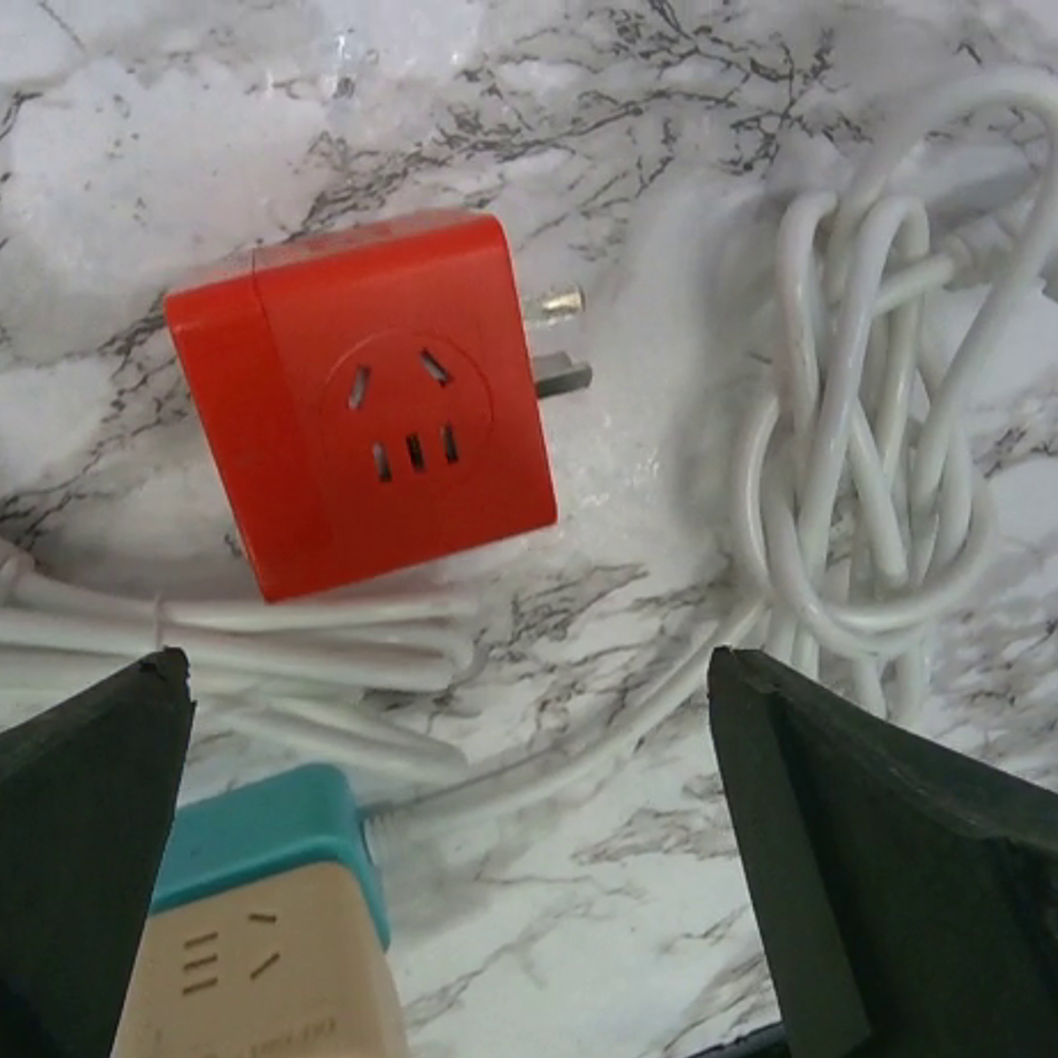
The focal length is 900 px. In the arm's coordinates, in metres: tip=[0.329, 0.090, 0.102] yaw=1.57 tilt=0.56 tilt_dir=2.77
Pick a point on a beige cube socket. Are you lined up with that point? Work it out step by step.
Beige cube socket: pixel (262, 997)
Where the gripper would land: (393, 518)
Error right in the picture ~ -0.040 m
Error up in the picture ~ -0.080 m
Picture right, in the arm's axes = (cos(yaw), sin(yaw)) = (cos(1.57), sin(1.57)) = (0.001, 1.000)
Picture up, in the arm's axes = (-sin(yaw), cos(yaw)) = (-1.000, 0.001)
Move = error right * picture right + error up * picture up = -0.040 * (0.001, 1.000) + (-0.080) * (-1.000, 0.001) = (0.080, -0.040) m
Goal = tip + move = (0.329, 0.090) + (0.080, -0.040) = (0.409, 0.050) m
Distance to move = sqrt(0.080**2 + (-0.040)**2) = 0.089 m
Lined up (within 0.02 m)? 0.089 >= 0.02, so no
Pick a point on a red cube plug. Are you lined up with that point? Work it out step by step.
Red cube plug: pixel (359, 366)
Where the gripper would land: (393, 518)
Error right in the picture ~ -0.010 m
Error up in the picture ~ 0.048 m
Picture right, in the arm's axes = (cos(yaw), sin(yaw)) = (cos(1.57), sin(1.57)) = (0.001, 1.000)
Picture up, in the arm's axes = (-sin(yaw), cos(yaw)) = (-1.000, 0.001)
Move = error right * picture right + error up * picture up = -0.010 * (0.001, 1.000) + 0.048 * (-1.000, 0.001) = (-0.048, -0.010) m
Goal = tip + move = (0.329, 0.090) + (-0.048, -0.010) = (0.281, 0.080) m
Distance to move = sqrt((-0.048)**2 + (-0.010)**2) = 0.049 m
Lined up (within 0.02 m)? 0.049 >= 0.02, so no
